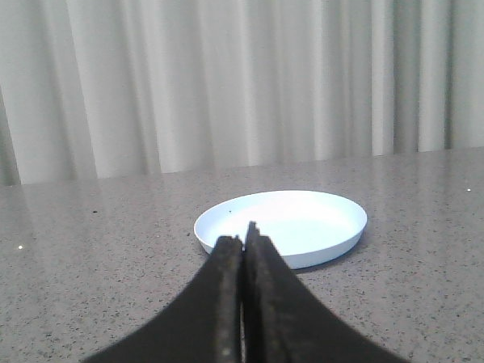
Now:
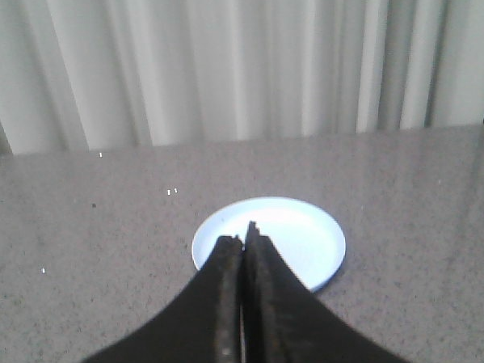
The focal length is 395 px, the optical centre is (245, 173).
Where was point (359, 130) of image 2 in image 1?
[375, 154]
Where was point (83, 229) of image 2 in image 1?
[79, 229]
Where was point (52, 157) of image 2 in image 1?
[60, 186]
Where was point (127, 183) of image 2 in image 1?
[131, 198]
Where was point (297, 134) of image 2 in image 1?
[311, 160]
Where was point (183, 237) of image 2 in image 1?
[186, 229]
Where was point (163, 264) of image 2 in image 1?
[160, 249]
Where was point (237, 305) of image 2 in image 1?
on the gripper
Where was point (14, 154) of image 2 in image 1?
[23, 183]
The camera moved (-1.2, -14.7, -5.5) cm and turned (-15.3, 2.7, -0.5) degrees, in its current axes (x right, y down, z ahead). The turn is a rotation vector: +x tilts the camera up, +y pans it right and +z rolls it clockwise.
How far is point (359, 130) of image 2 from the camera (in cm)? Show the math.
In image 1: (375, 154)
Lens distortion: small
With the camera's turn undone = (375, 154) rotated by (15.3, -2.7, 0.5) degrees = (361, 46)
Disparity in y = 46 - 130 = -84 px
Pixels from centre = 46 - 173 = -127 px
Depth = (focal length * move down - pixels from centre * move ahead) / disparity = (395 * (-14.7) - (-127) * (-5.5)) / (-84) = (-5806.5 - 698.5) / (-84) = -6505 / (-84) = 77.4 cm
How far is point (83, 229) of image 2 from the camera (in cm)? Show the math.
In image 1: (79, 229)
Lens distortion: small
With the camera's turn undone = (79, 229) rotated by (15.3, -2.7, 0.5) degrees = (57, 121)
Disparity in y = 121 - 229 = -108 px
Pixels from centre = 121 - 173 = -52 px
Depth = (focal length * move down - pixels from centre * move ahead) / disparity = (395 * (-14.7) - (-52) * (-5.5)) / (-108) = (-5806.5 - 286) / (-108) = -6092.5 / (-108) = 56.4 cm
